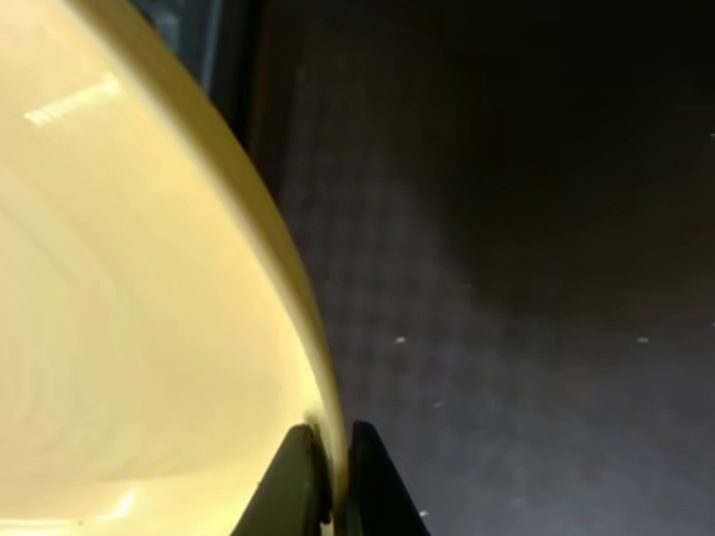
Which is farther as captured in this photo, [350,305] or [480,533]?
[350,305]

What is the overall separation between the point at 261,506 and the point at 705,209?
0.188 metres

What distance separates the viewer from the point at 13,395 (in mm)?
147

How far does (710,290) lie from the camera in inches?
7.81

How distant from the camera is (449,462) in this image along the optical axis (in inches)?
9.94

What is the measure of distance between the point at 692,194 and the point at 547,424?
0.097 metres

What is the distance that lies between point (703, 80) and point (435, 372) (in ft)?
0.487

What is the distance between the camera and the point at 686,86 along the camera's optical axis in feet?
0.678

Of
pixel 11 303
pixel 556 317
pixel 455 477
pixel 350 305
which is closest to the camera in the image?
pixel 11 303

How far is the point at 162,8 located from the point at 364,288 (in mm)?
187

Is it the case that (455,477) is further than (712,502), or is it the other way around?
(455,477)

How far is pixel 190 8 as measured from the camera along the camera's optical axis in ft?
1.044

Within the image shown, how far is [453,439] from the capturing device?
252 millimetres

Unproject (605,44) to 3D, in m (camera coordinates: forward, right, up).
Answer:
(0.225, 0.093, 0.085)

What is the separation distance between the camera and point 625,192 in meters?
0.217

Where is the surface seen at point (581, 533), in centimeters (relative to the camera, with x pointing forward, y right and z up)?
(21.7, 8.1, -9.6)

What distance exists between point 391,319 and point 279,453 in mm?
192

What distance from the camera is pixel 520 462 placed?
0.234m

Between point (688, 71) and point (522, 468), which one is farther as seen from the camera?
point (522, 468)

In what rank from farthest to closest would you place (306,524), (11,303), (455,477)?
(455,477), (11,303), (306,524)

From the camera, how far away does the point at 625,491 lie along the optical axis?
210 mm

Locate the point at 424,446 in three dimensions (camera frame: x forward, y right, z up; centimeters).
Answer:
(26.1, 2.9, -7.8)

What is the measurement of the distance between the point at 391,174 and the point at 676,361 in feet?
0.467
